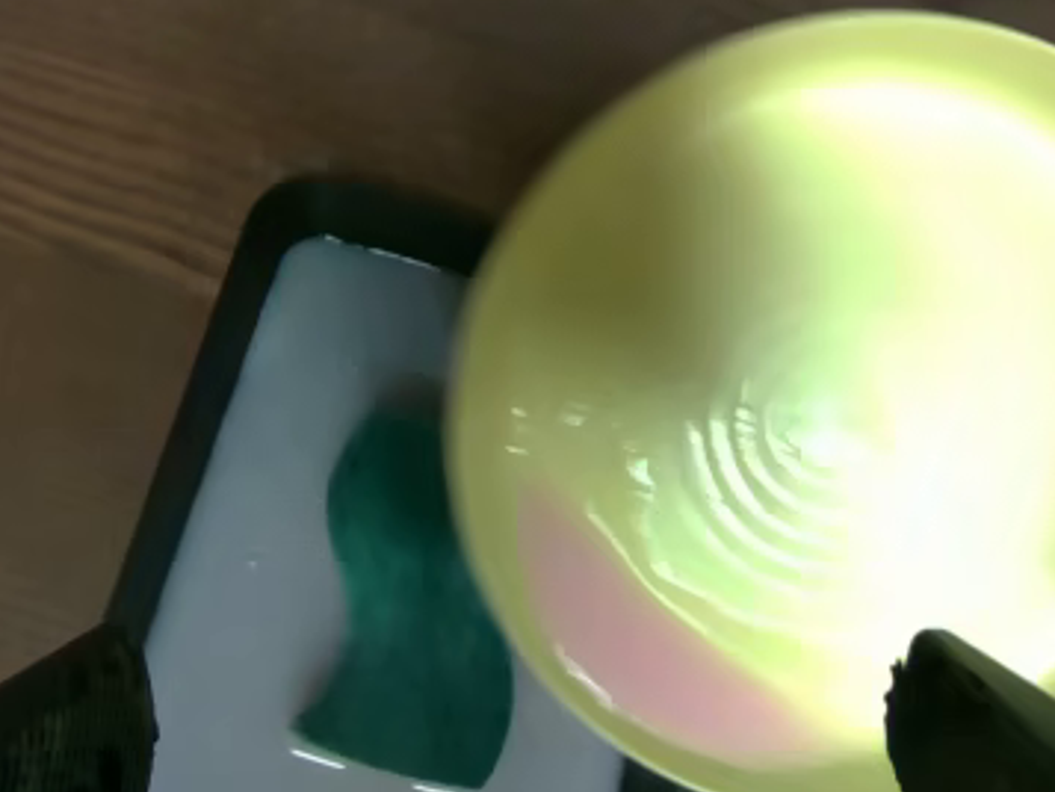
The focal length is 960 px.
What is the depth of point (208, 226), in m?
0.37
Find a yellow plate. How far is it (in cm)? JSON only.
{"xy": [876, 308], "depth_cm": 22.3}
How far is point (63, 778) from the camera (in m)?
0.08
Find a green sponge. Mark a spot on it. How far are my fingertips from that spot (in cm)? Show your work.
Where the fingertips would meet: pixel (514, 677), depth: about 9.5 cm
Green sponge: pixel (409, 716), depth: about 30.6 cm
Forward = object depth - fingertip depth = 30.6 - 9.5 = 21.1 cm
Right of the fingertips: about -3.6 cm
Down from the fingertips: about 8.7 cm
Distance = sqrt(forward^2 + right^2 + down^2) = sqrt(21.1^2 + (-3.6)^2 + 8.7^2) = 23.1 cm
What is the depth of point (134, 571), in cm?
30.3
